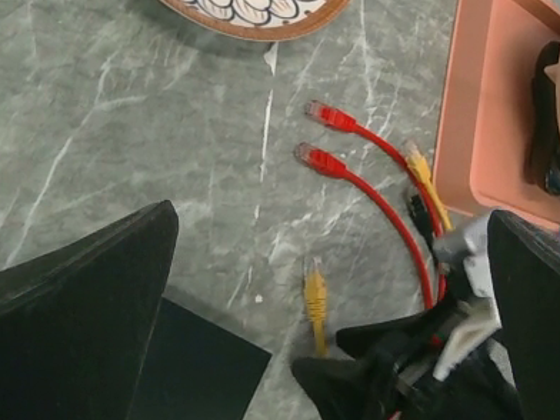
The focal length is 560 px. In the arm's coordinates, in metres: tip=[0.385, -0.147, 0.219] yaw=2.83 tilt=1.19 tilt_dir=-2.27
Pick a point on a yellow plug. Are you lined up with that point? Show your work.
Yellow plug: at (316, 290)
Where the gripper would land if lowered vertically: (81, 225)
Offset right in the image ≈ 0.159 m
Offset up in the image ≈ -0.041 m
Image right, in the arm's axes = (cos(yaw), sin(yaw)) = (cos(2.83), sin(2.83)) = (-0.952, 0.307)
Image up, in the arm's axes = (-sin(yaw), cos(yaw)) = (-0.307, -0.952)
Move = offset right × image right + offset up × image up = 0.159 × (-0.952, 0.307) + (-0.041) × (-0.307, -0.952) = (-0.139, 0.088) m
Target = tip + move = (0.385, -0.147) + (-0.139, 0.088) = (0.246, -0.059) m
Length of the move = √((-0.139)² + 0.088²) = 0.165 m
Lined up (within 0.02 m)? 0.165 ≥ 0.02, so no
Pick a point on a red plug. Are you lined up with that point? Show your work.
Red plug: at (329, 116)
Where the gripper would land if lowered vertically: (81, 225)
Offset right in the image ≈ 0.160 m
Offset up in the image ≈ 0.083 m
Image right, in the arm's axes = (cos(yaw), sin(yaw)) = (cos(2.83), sin(2.83)) = (-0.952, 0.307)
Image up, in the arm's axes = (-sin(yaw), cos(yaw)) = (-0.307, -0.952)
Move = offset right × image right + offset up × image up = 0.160 × (-0.952, 0.307) + 0.083 × (-0.307, -0.952) = (-0.178, -0.030) m
Target = tip + move = (0.385, -0.147) + (-0.178, -0.030) = (0.207, -0.177) m
Length of the move = √((-0.178)² + (-0.030)²) = 0.181 m
Lined up (within 0.02 m)? 0.181 ≥ 0.02, so no
